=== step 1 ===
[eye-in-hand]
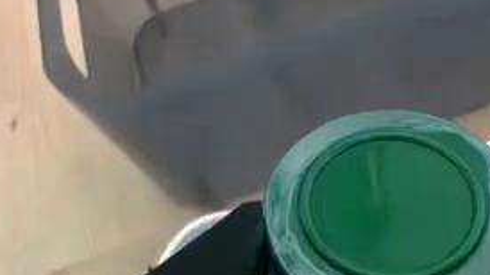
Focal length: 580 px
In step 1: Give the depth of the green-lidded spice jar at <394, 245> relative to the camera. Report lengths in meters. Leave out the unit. 0.088
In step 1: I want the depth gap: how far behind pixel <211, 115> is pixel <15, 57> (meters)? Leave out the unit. 0.126
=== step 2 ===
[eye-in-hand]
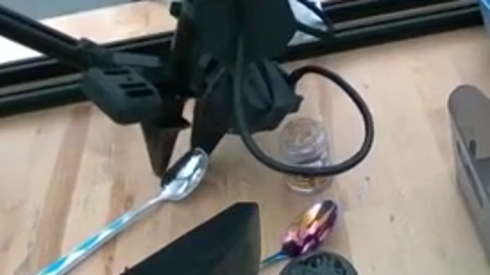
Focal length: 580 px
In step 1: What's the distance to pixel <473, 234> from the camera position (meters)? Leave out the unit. 0.087
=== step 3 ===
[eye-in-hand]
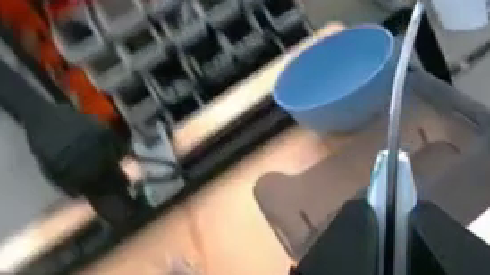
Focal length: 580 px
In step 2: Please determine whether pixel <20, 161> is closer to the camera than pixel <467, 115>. no
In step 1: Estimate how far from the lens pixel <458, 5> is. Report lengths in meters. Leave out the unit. 0.175
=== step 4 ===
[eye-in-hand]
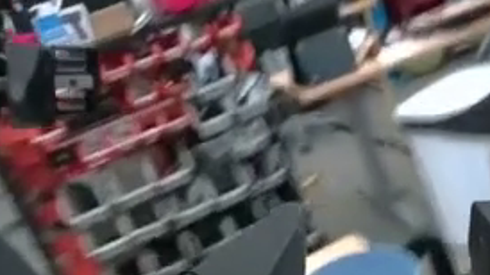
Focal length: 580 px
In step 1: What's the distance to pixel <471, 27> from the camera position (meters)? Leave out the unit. 0.185
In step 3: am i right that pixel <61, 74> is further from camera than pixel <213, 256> yes
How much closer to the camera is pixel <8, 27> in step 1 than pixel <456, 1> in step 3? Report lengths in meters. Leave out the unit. 1.817
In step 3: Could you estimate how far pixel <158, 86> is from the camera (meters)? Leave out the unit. 2.351
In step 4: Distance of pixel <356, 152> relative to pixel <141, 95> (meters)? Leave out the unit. 1.747
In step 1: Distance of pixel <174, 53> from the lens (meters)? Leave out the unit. 0.290
